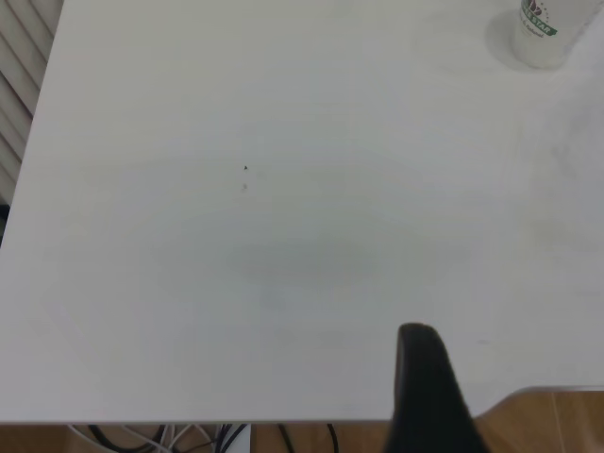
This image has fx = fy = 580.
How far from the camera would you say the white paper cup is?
The white paper cup appears at a camera distance of 22.1 inches.
